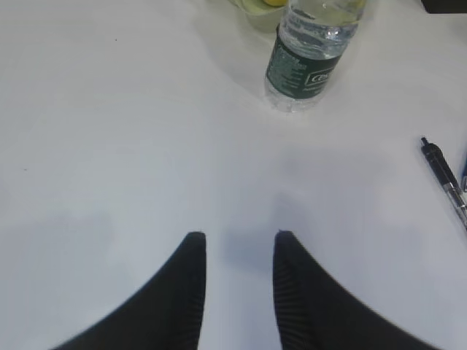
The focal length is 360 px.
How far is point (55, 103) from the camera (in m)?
0.346
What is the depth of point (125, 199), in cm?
31.2
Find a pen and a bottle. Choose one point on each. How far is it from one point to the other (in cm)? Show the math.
Pen: pixel (433, 154), depth ≈ 35.2 cm
Bottle: pixel (317, 29), depth ≈ 26.7 cm
Difference across the image ≈ 16.1 cm
Depth difference = 35.2 − 26.7 = 8.5 cm
Distance = √(difference across the image² + depth difference²) = √(16.1² + 8.5²) = 18.2 cm
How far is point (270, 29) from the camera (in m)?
0.409
